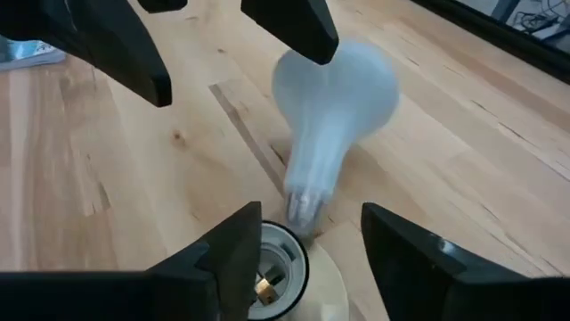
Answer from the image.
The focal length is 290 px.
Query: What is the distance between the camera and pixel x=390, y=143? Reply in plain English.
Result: Pixel x=390, y=143 has a depth from the camera of 26.3 centimeters.
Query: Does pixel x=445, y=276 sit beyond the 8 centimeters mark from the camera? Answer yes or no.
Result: no
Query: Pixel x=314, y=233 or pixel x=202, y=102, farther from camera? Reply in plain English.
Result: For pixel x=314, y=233 versus pixel x=202, y=102, the deeper object is pixel x=202, y=102.
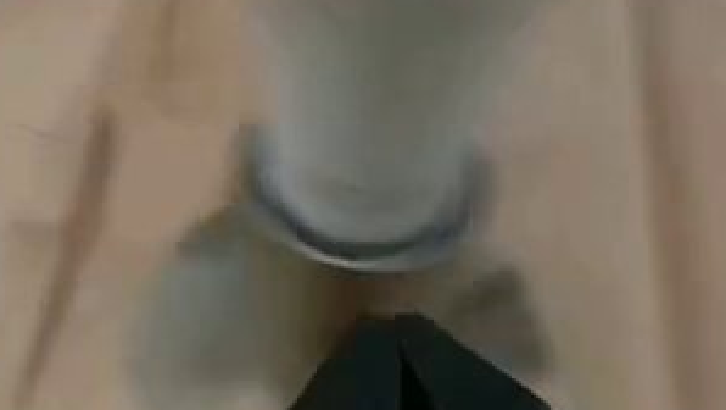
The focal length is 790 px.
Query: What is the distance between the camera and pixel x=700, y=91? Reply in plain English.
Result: Pixel x=700, y=91 has a depth from the camera of 26.3 centimeters.
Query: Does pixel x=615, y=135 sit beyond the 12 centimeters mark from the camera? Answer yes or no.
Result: yes
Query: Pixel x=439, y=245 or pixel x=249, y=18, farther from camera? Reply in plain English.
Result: For pixel x=439, y=245 versus pixel x=249, y=18, the deeper object is pixel x=249, y=18.
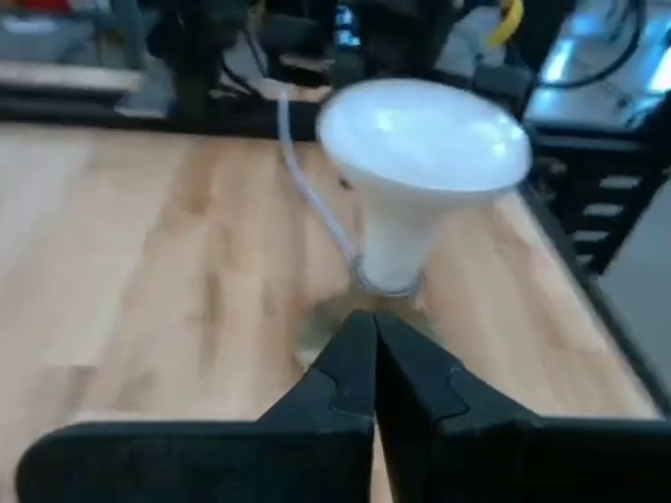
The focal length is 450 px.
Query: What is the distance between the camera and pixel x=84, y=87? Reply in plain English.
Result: Pixel x=84, y=87 has a depth from the camera of 55.2 centimeters.
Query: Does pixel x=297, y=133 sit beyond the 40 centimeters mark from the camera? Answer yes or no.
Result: yes
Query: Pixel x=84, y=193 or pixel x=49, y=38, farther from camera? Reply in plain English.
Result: For pixel x=84, y=193 versus pixel x=49, y=38, the deeper object is pixel x=49, y=38.
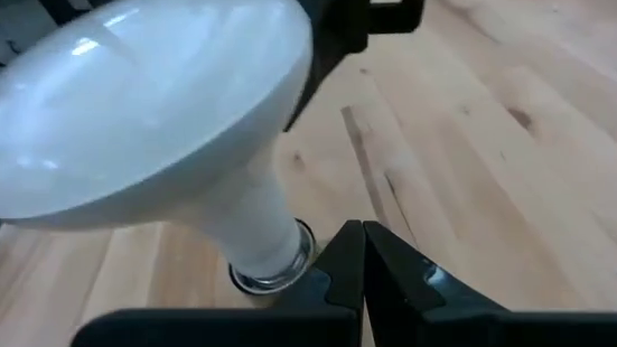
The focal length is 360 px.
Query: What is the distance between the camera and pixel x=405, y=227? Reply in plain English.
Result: Pixel x=405, y=227 has a depth from the camera of 24.2 centimeters.
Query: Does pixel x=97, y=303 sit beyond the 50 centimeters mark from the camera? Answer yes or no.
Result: no
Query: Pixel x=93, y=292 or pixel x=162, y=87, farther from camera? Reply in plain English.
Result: For pixel x=93, y=292 versus pixel x=162, y=87, the deeper object is pixel x=93, y=292.
